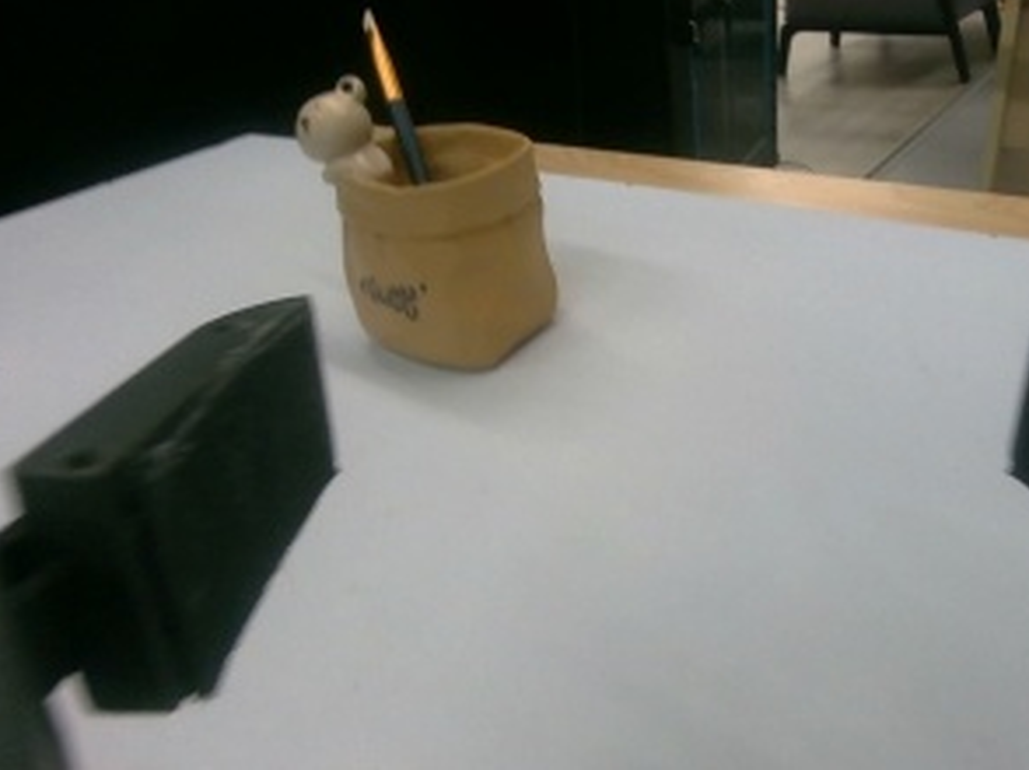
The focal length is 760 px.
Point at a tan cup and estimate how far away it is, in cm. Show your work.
Location: (453, 285)
Edge pixels: (344, 266), (541, 232)
Apparent size = √((541 − 344)² + (266 − 232)²) = 200 px
True size ≈ 7.9 cm
Distance from the camera = focal length × true size / apparent size = 760 × 7.9 / 200 = 30.0 cm
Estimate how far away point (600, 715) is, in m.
0.170
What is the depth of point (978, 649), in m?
0.172
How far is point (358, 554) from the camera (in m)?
0.221
